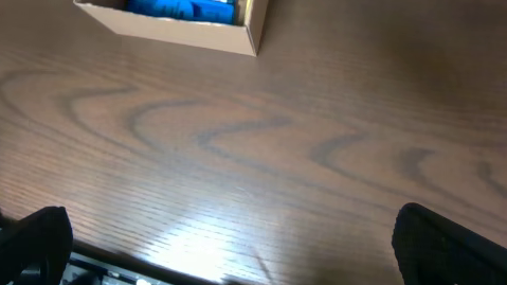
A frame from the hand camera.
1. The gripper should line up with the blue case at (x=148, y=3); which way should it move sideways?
Left
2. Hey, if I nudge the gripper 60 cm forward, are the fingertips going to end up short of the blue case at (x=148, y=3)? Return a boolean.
False
